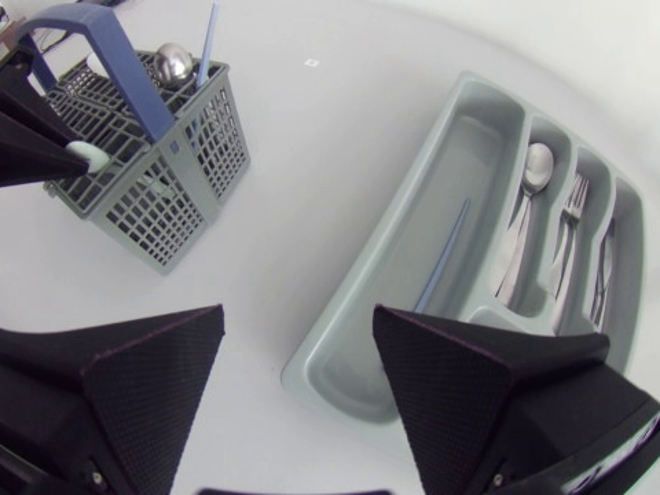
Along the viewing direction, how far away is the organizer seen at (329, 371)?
0.220 m
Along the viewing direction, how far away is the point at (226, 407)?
0.211 m
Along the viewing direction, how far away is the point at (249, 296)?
0.247 m
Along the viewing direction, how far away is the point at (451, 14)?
0.428 m
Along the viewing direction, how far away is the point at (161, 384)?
0.060 m
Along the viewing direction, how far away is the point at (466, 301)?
0.200 m
